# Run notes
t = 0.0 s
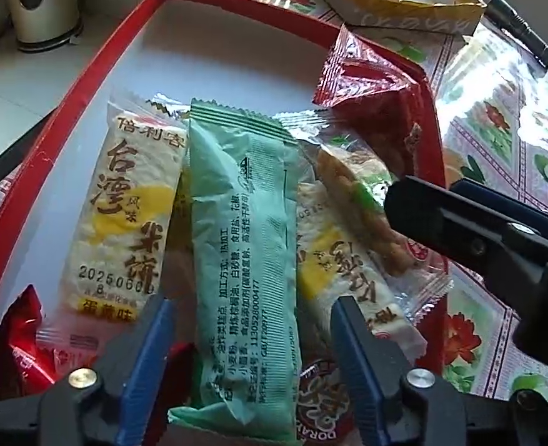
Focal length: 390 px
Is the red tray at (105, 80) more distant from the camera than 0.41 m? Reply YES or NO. NO
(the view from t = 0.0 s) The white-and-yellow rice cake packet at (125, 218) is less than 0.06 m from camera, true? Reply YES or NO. NO
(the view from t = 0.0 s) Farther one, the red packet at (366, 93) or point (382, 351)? It would be the red packet at (366, 93).
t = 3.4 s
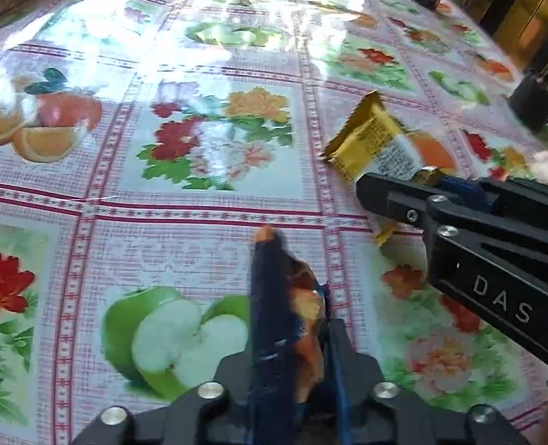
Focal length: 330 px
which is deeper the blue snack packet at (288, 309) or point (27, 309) Point (27, 309), by depth.
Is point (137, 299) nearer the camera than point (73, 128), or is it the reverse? I'd say point (137, 299).
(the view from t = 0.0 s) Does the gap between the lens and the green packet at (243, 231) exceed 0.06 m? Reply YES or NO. YES
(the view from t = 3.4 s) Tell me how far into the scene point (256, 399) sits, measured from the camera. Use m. It's about 0.072 m away.
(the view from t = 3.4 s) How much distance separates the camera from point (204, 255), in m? The camera is 0.142 m from point (204, 255).
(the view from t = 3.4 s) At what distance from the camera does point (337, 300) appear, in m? The camera is 0.142 m from point (337, 300).
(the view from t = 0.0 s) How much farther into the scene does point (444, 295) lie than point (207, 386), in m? That's about 0.046 m.
